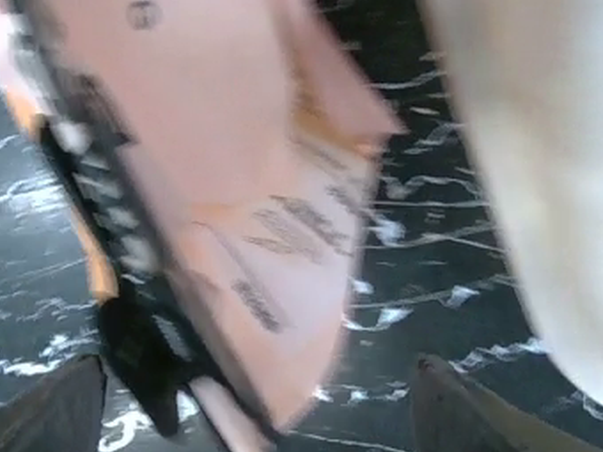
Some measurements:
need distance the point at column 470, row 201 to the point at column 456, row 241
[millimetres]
20 millimetres
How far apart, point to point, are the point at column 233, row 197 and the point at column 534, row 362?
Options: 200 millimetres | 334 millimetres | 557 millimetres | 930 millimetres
200 millimetres
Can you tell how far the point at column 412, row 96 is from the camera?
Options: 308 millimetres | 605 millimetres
308 millimetres
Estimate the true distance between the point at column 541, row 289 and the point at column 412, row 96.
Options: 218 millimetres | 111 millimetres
111 millimetres
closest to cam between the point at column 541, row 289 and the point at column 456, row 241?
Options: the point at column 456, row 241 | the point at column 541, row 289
the point at column 541, row 289
